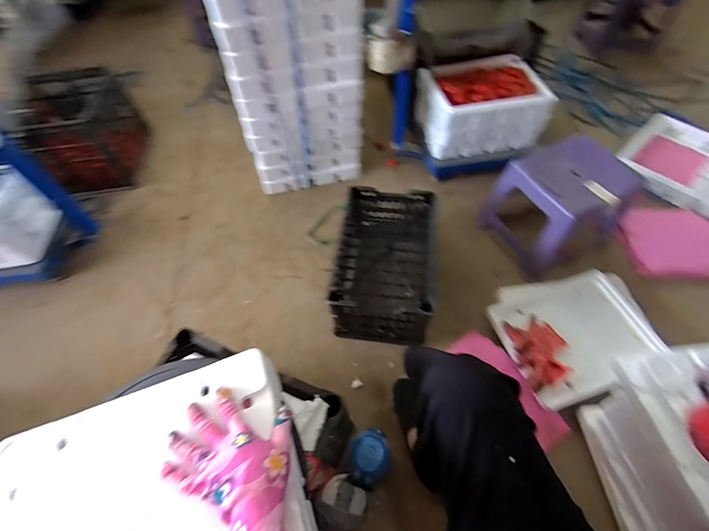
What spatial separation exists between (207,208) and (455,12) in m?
1.27

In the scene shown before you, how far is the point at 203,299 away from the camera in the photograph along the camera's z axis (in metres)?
1.03

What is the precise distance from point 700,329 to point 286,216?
1287 mm

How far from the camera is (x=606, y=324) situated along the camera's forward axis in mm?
867

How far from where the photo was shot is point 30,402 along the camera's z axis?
87.7 centimetres

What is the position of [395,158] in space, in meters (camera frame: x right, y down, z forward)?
(0.160, -0.417, 1.304)

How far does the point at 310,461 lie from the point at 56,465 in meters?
0.32

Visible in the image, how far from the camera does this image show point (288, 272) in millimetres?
1037

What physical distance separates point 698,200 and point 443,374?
1191mm

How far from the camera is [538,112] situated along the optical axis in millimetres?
1086

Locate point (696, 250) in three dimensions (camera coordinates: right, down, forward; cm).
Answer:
(106.9, -4.5, 105.1)

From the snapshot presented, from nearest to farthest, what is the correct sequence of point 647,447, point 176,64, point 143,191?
point 647,447
point 143,191
point 176,64

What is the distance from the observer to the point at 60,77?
44.59 inches

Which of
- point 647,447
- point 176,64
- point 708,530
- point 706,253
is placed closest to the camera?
point 708,530

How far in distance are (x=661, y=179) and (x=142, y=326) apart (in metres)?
1.71

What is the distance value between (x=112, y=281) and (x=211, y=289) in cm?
33.3

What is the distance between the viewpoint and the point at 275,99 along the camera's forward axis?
956mm

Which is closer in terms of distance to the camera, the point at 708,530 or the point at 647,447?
the point at 708,530

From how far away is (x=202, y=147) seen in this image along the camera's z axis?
1.47m

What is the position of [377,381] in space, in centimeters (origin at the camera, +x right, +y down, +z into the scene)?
(5.9, 29.6, 85.0)

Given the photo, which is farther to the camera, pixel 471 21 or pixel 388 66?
pixel 471 21

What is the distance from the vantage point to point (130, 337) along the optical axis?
96.7 cm

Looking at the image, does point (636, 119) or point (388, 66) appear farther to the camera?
point (636, 119)
